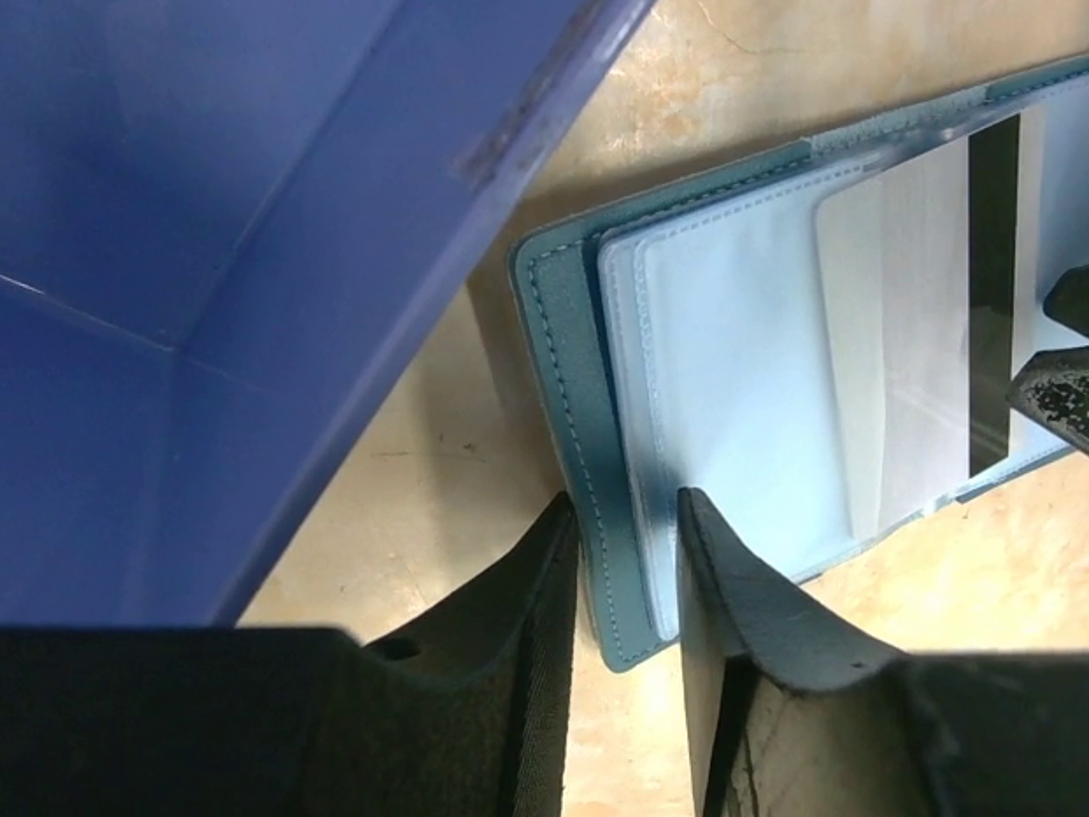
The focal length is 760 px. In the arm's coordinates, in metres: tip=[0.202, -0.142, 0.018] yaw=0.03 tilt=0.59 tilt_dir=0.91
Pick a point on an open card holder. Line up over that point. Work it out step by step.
Open card holder: pixel (719, 356)
Going straight down, the gripper lands at: (631, 506)
Gap right in the image ≈ 0.015 m
Gap up in the image ≈ 0.032 m
Image right, in the arm's axes = (cos(yaw), sin(yaw)) = (cos(0.03), sin(0.03)) = (1.000, 0.030)
Image up, in the arm's axes = (-sin(yaw), cos(yaw)) = (-0.030, 1.000)
Move = gap right × image right + gap up × image up = 0.015 × (1.000, 0.030) + 0.032 × (-0.030, 1.000) = (0.014, 0.032) m
Goal = tip + move = (0.202, -0.142) + (0.014, 0.032) = (0.216, -0.110) m
Distance to move = √(0.014² + 0.032²) = 0.035 m
Lined up before the move (within 0.02 m)? 0.035 ≥ 0.02, so no
